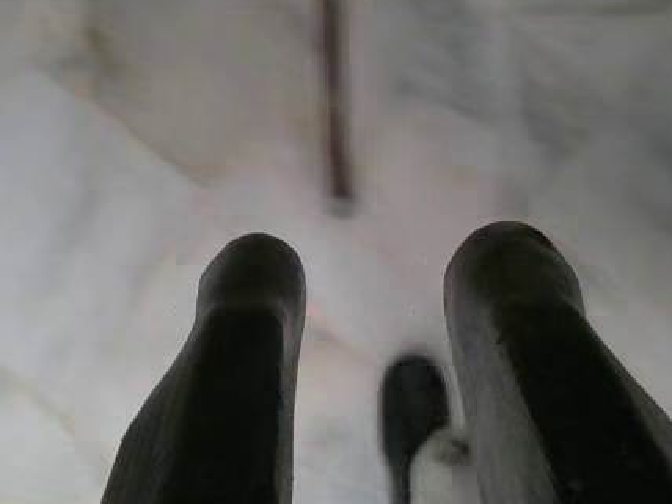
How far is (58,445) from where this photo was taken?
63.6 centimetres

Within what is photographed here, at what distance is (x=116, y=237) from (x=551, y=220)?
0.439 m

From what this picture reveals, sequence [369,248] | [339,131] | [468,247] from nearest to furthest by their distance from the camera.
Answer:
[468,247] → [339,131] → [369,248]

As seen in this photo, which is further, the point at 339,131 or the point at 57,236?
the point at 57,236

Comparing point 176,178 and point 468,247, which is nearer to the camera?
point 468,247

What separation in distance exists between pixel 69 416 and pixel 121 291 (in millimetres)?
137

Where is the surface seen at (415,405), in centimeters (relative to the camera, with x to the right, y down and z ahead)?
(7.2, 14.1, 57.9)

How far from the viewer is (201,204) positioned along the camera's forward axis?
0.642m

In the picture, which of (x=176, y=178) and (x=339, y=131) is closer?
(x=339, y=131)

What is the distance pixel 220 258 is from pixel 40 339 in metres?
0.620

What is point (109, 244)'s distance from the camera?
0.647 meters

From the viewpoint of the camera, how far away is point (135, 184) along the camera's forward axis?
65.0 cm

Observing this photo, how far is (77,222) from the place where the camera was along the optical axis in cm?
65.2

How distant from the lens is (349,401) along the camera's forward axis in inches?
24.38

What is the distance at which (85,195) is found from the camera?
0.654 meters

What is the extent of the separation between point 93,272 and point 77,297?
0.030m

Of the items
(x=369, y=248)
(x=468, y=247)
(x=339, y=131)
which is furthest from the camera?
(x=369, y=248)

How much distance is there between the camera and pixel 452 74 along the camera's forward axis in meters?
0.633

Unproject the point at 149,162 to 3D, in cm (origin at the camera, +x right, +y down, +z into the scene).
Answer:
(-19.4, -9.3, 65.2)

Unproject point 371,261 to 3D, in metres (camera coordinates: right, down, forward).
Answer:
(0.035, 0.009, 0.622)

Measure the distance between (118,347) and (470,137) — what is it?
413mm

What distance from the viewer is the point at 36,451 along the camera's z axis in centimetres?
63.7

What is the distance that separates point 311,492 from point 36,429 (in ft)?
0.943
